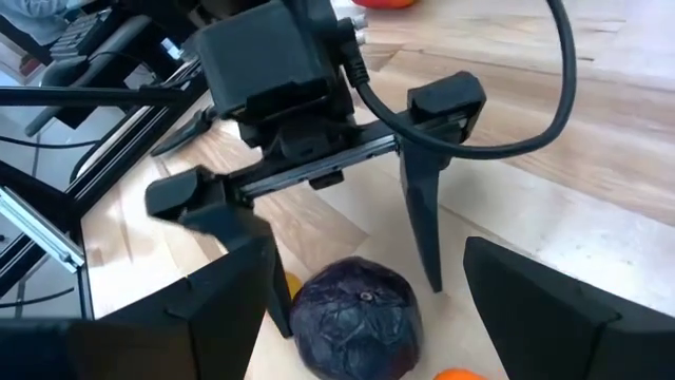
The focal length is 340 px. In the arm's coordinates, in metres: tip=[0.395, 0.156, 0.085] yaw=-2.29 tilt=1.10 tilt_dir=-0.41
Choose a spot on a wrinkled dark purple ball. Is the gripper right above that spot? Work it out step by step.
Wrinkled dark purple ball: pixel (354, 311)
Going straight down, the gripper lands at: (454, 328)
Gap right in the image ≈ -0.029 m
Gap up in the image ≈ -0.002 m
Image right, in the arm's axes = (cos(yaw), sin(yaw)) = (cos(-2.29), sin(-2.29)) = (-0.659, -0.752)
Image up, in the arm's axes = (-sin(yaw), cos(yaw)) = (0.752, -0.659)
Move = gap right * image right + gap up * image up = -0.029 * (-0.659, -0.752) + (-0.002) * (0.752, -0.659) = (0.018, 0.023) m
New position = tip + move = (0.395, 0.156) + (0.018, 0.023) = (0.413, 0.179) m
Length of the move = sqrt(0.018^2 + 0.023^2) = 0.029 m
Lined up (within 0.02 m)? 0.029 >= 0.02, so no
